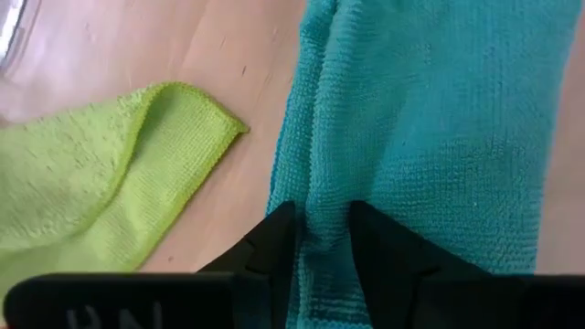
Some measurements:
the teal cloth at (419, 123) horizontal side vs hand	Right
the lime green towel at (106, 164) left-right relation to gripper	Left
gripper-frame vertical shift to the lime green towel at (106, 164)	Up by 0.7 centimetres
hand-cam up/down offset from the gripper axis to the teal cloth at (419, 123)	Up by 3.5 centimetres
